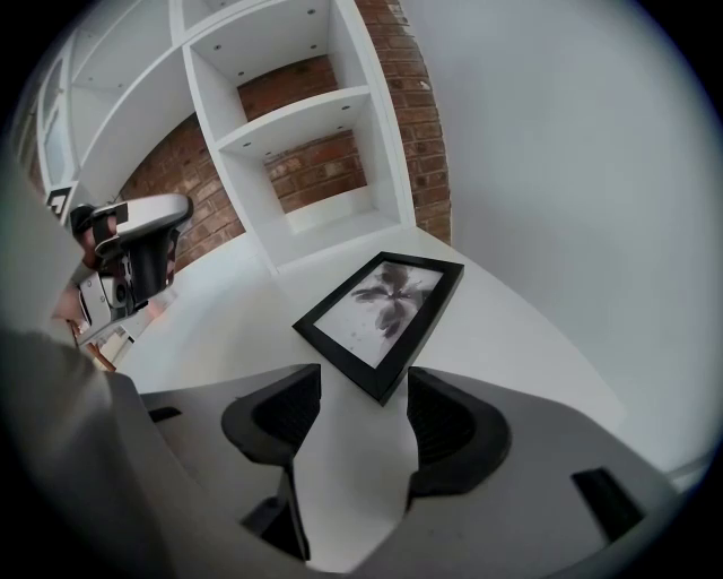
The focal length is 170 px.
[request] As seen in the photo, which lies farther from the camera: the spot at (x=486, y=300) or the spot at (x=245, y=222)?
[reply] The spot at (x=245, y=222).
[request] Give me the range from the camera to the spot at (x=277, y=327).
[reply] 19.2 cm.
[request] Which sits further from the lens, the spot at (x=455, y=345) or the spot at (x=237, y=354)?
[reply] The spot at (x=237, y=354).
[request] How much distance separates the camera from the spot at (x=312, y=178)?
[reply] 49.4 cm.
